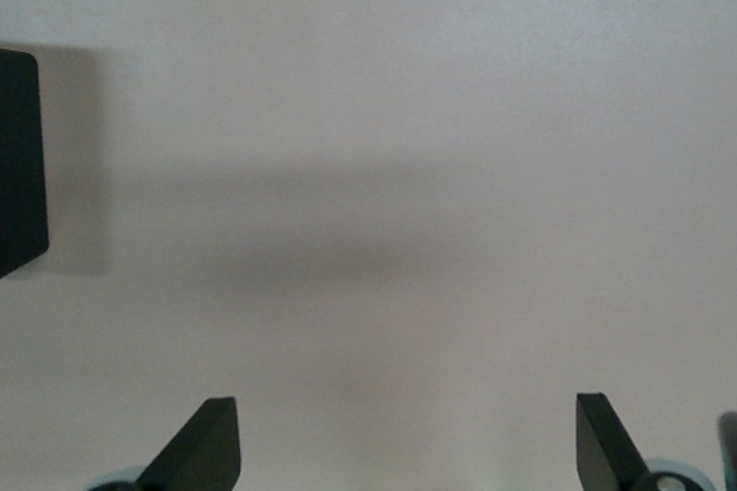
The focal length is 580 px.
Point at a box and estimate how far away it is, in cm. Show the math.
Position in the image: (6, 163)
Endpoints: (8, 49), (8, 273)
Span in pixels = 273 − 49 = 224 px
Real span ≈ 22.1 cm
Distance = focal length × real span / span in pixels = 580 × 22.1 / 224 = 57.2 cm
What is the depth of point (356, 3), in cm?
59.2
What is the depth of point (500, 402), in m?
0.679
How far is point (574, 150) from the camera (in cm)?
61.7
